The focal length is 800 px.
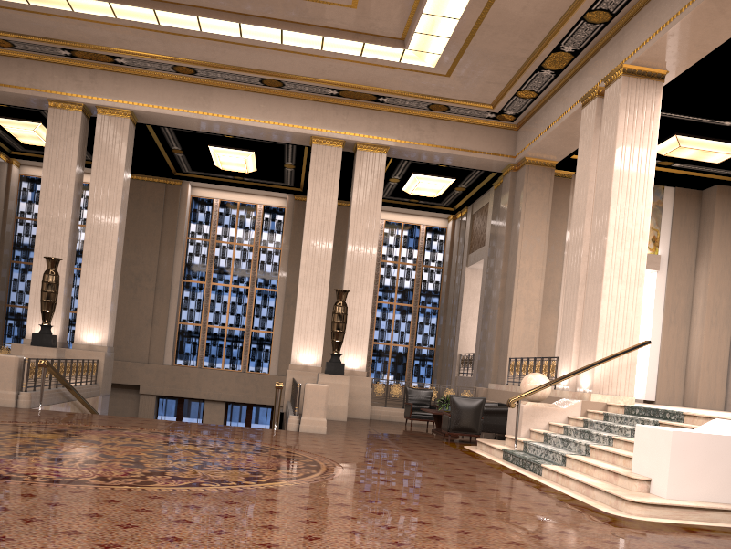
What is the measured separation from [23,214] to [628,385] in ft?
64.8

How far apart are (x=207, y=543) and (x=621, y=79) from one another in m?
10.9

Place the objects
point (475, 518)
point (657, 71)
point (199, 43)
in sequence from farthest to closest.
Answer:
1. point (199, 43)
2. point (657, 71)
3. point (475, 518)

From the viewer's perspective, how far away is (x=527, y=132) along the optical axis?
1850 cm

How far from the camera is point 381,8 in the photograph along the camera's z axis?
14.7m

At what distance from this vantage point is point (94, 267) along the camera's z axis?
18213 mm

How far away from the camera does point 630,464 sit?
28.4 feet

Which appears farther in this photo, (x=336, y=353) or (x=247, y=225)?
(x=247, y=225)

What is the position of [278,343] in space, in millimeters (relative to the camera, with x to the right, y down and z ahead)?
(-2703, 2149, 25170)

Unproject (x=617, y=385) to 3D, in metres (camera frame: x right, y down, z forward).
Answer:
(4.01, 1.75, 12.54)

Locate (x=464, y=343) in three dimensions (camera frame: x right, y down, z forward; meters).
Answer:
(2.93, 2.03, 23.73)

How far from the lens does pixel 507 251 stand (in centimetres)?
1924

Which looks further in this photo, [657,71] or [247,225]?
[247,225]

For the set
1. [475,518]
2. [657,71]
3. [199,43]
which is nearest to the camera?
[475,518]

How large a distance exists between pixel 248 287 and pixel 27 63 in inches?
379

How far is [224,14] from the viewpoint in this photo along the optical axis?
51.3 ft

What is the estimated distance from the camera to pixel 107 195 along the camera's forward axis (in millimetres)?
18433

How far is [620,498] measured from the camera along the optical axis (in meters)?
7.46

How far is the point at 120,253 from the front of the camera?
18811 mm

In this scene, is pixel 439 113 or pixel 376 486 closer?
pixel 376 486

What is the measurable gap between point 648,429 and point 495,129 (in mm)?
12363

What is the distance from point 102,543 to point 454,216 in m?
22.3

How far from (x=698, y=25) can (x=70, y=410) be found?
1241 cm
